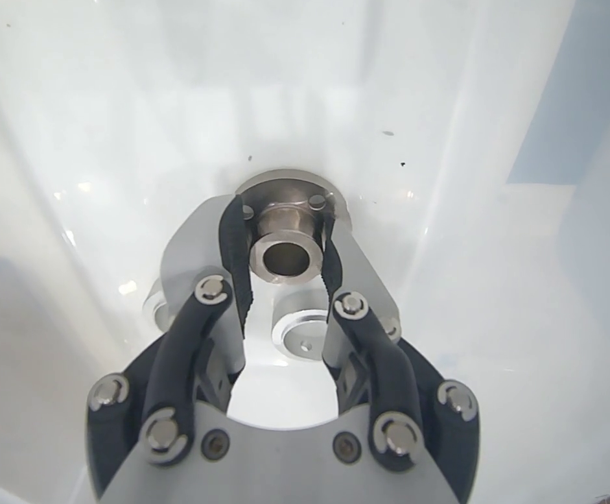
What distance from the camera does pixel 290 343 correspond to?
182 millimetres

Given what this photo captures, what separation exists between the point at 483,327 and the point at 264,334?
130 millimetres

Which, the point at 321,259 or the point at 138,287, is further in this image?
the point at 138,287

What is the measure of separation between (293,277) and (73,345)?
0.168 metres

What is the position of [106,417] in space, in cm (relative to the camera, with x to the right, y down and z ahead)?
(-4.5, 3.8, 6.8)

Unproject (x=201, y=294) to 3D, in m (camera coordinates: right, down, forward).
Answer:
(-0.030, 0.012, 0.089)

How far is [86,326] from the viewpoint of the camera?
7.39 inches

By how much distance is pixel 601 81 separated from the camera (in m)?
0.104

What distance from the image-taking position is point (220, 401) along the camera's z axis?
86 mm

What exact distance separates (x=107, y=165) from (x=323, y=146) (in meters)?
0.090

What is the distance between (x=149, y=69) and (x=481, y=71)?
0.375 feet

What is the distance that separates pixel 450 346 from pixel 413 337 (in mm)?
27

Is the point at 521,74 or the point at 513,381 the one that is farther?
the point at 513,381

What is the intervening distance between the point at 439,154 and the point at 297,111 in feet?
0.189

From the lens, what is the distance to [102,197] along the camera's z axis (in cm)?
13.1

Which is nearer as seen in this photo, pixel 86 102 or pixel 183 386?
pixel 183 386

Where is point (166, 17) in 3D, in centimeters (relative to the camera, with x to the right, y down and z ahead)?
(-4.4, -7.5, 8.9)

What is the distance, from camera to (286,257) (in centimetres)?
12.9

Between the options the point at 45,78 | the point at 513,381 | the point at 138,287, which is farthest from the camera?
the point at 513,381

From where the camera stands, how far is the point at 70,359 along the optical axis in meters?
0.189

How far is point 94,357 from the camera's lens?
0.669 feet

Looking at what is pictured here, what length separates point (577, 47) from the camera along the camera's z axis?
97 mm

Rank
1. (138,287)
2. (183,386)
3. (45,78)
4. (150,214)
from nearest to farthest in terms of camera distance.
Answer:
1. (183,386)
2. (45,78)
3. (150,214)
4. (138,287)
